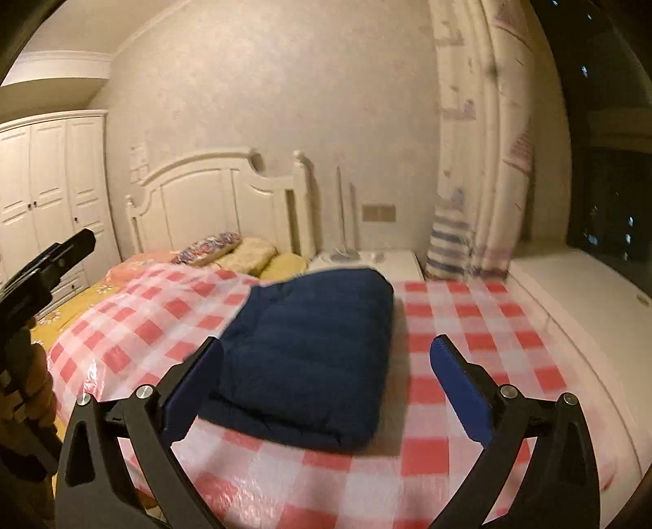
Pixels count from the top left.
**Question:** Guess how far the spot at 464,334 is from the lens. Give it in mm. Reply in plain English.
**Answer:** The distance from the camera to the spot at 464,334 is 413 mm.

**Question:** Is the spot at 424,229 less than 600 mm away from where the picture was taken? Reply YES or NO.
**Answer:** NO

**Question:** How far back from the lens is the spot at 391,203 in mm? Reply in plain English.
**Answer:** The depth of the spot at 391,203 is 1233 mm.

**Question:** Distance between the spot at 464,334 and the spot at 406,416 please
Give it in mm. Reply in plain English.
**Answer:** The actual distance between the spot at 464,334 and the spot at 406,416 is close to 217 mm.

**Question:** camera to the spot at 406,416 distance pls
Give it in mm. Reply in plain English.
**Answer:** In this image, the depth of the spot at 406,416 is roughly 278 mm.

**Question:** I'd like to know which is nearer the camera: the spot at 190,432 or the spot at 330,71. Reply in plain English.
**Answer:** Of the spot at 190,432 and the spot at 330,71, the one in front from the camera's view is the spot at 190,432.

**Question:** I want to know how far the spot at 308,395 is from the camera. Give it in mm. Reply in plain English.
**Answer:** The z-distance from the camera to the spot at 308,395 is 230 mm.

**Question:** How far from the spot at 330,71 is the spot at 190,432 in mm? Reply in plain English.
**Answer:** The spot at 190,432 and the spot at 330,71 are 1475 mm apart.

